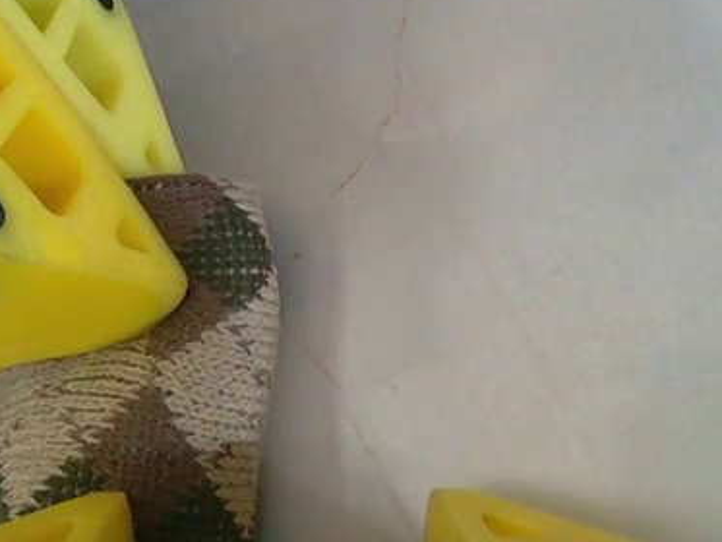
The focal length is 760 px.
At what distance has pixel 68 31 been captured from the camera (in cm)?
8.4

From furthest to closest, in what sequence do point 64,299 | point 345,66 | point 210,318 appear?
point 345,66 → point 210,318 → point 64,299

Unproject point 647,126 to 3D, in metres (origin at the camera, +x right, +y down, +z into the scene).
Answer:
(0.035, -0.018, 0.099)

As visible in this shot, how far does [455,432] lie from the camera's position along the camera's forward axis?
0.331 ft

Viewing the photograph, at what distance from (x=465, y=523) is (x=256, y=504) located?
0.125 ft

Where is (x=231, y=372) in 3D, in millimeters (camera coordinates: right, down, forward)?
(-17, 13, 98)

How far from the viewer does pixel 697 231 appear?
9.5cm

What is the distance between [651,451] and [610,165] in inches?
1.38

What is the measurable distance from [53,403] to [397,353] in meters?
0.047

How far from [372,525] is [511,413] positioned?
24 millimetres

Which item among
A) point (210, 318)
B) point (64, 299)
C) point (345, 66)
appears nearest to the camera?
point (64, 299)

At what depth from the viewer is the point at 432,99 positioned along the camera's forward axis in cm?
11.1

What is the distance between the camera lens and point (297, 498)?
10.7 cm

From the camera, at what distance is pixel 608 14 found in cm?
10.3

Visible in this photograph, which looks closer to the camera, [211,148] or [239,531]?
[239,531]

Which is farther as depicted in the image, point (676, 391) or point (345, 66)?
point (345, 66)

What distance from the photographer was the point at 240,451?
0.098m

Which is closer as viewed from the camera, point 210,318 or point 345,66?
point 210,318

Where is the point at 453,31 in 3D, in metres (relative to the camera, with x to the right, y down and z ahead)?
(0.013, -0.035, 0.112)

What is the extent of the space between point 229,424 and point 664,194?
0.200 ft

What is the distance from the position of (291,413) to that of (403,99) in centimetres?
4.8

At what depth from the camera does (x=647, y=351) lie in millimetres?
94

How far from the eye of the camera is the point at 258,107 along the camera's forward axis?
0.122 m
